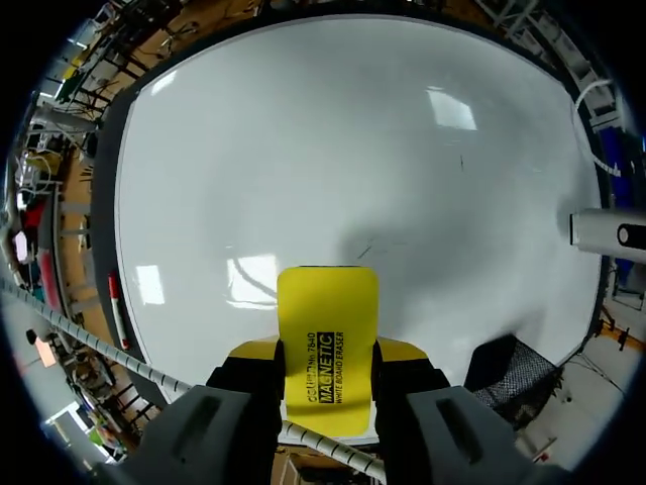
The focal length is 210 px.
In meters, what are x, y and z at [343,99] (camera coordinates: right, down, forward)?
(0.015, -0.140, 0.166)

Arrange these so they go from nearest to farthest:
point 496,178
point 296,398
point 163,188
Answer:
1. point 296,398
2. point 496,178
3. point 163,188

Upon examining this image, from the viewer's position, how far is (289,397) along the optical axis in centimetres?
8.6

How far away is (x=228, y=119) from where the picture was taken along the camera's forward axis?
17.4 cm

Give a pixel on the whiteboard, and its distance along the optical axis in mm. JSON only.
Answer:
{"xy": [304, 132], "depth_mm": 172}

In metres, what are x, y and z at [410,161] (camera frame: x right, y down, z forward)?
(0.072, -0.076, 0.168)

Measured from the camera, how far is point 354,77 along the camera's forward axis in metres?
0.163

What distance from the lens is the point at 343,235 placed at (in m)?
0.177

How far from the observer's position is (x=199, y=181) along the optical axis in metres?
0.182

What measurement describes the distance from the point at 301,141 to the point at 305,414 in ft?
0.661

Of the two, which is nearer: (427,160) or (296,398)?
(296,398)

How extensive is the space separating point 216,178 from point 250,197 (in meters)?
0.046

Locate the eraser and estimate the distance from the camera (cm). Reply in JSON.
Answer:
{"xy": [325, 338], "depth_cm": 9.2}

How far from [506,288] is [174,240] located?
368 mm

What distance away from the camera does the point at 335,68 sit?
16.3 cm

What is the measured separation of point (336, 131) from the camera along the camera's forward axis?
17.0 cm

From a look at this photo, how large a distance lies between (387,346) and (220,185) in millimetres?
192

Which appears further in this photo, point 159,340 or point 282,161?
point 159,340

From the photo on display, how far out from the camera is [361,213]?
0.175 m
